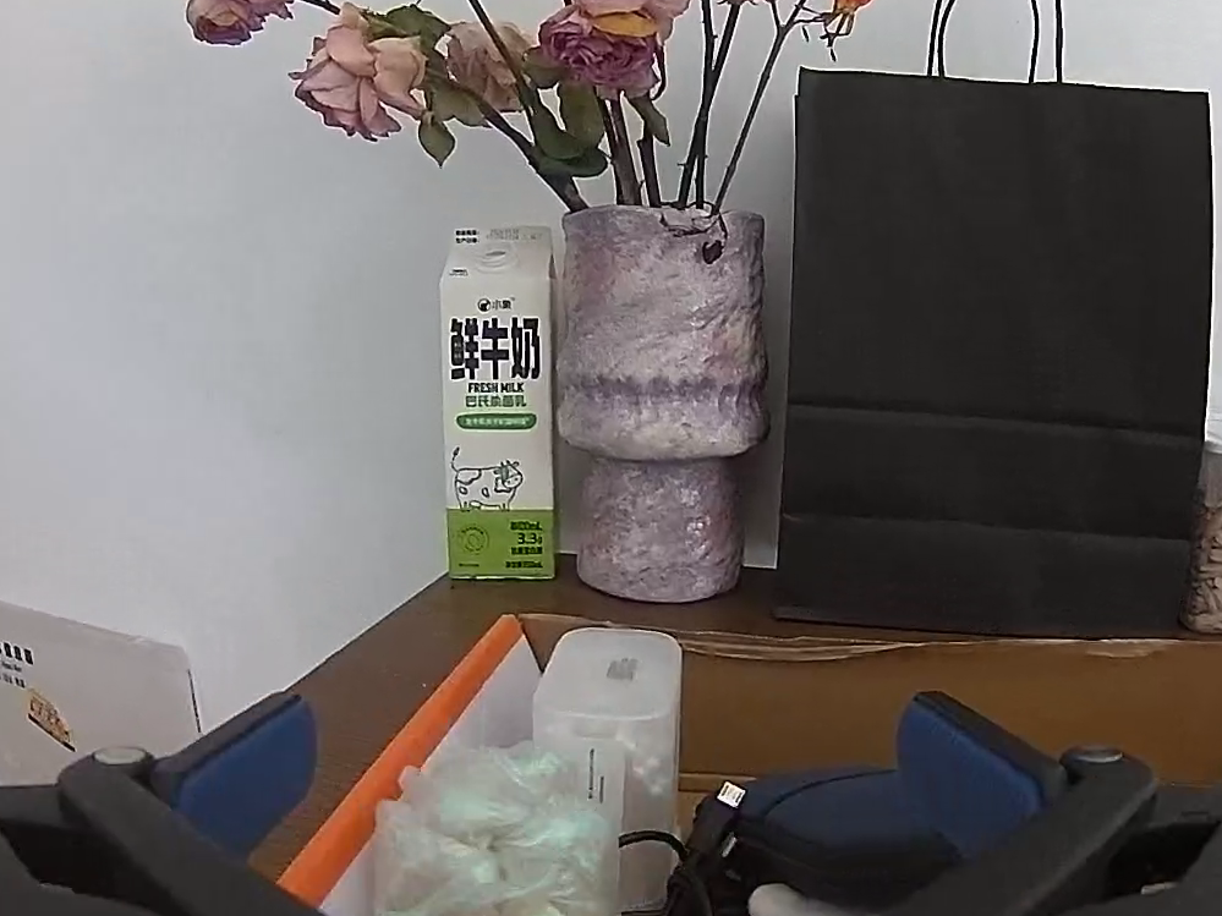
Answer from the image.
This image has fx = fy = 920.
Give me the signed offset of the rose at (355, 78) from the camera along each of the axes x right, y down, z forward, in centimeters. (-13.5, -20.9, 43.8)
